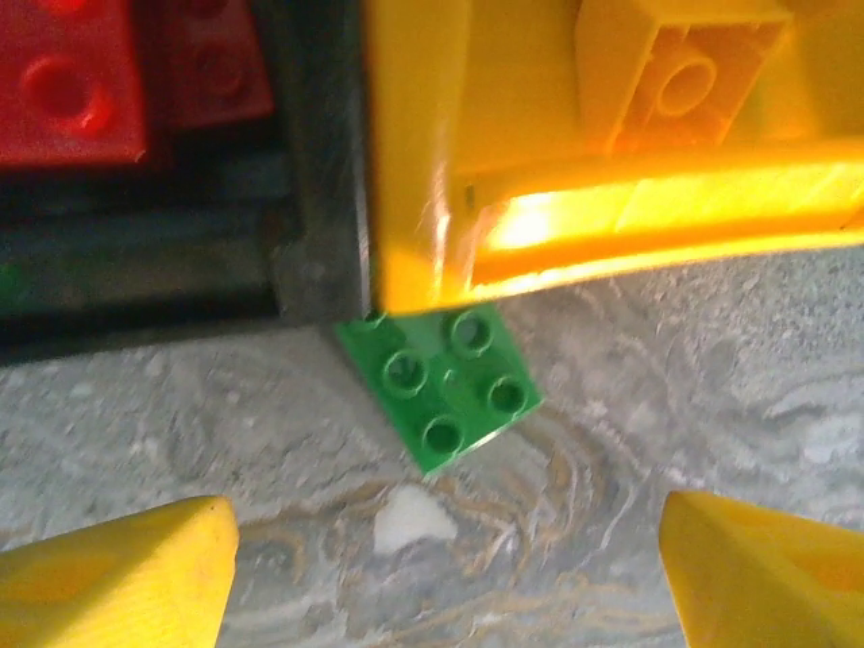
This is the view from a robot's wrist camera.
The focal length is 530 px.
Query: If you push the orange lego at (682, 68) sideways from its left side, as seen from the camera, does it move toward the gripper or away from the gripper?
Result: Away from the gripper.
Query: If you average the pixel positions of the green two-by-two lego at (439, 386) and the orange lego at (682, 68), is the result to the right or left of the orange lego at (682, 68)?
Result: Left.
